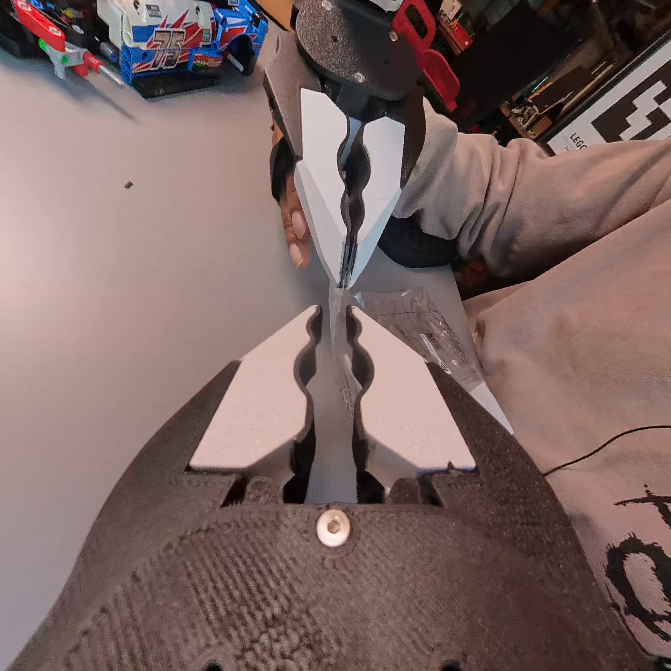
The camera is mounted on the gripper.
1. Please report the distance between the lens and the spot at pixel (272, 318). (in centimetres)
~19.6 centimetres
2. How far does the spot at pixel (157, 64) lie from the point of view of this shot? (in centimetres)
~21.8 centimetres
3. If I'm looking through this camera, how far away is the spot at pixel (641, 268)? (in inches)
~10.3 inches
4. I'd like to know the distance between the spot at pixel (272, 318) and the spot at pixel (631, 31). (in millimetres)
~7029 millimetres
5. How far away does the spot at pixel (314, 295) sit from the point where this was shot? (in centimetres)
~23.0 centimetres
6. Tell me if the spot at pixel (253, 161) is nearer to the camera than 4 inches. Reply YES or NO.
NO
